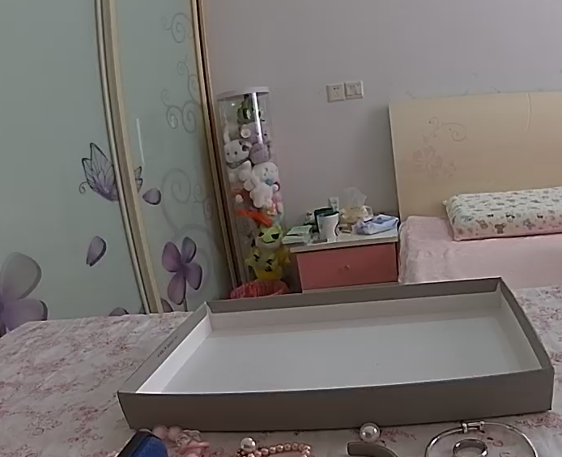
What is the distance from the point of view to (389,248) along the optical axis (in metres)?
2.095

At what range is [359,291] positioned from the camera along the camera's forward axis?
20.55 inches

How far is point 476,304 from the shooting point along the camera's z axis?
485 mm

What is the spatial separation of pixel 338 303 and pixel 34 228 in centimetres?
109.2

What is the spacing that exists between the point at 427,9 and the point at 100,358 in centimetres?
224.8

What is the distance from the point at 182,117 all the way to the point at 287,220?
751mm

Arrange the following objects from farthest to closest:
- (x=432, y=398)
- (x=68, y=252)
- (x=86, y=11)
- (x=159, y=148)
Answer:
(x=159, y=148), (x=86, y=11), (x=68, y=252), (x=432, y=398)

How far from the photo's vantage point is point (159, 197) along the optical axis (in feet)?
6.525

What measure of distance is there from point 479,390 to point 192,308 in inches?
75.89

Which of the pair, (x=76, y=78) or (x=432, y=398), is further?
(x=76, y=78)

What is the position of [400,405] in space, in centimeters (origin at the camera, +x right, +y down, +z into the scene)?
(7.8, 11.8, 31.2)

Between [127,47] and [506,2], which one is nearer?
[127,47]

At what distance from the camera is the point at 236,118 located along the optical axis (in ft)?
7.738

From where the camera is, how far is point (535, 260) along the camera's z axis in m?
1.505

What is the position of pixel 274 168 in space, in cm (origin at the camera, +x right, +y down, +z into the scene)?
(-3.7, -28.6, 237.0)

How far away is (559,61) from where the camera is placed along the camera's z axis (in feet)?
6.838

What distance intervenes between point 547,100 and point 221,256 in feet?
5.830

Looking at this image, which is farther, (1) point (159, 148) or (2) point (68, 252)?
(1) point (159, 148)

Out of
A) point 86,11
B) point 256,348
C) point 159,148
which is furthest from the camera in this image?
point 159,148

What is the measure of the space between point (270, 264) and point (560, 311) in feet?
6.451

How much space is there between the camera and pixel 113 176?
1.721 metres

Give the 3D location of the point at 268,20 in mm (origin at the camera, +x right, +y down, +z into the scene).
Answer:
(-98, -1056, 2401)

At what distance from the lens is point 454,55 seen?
7.267ft
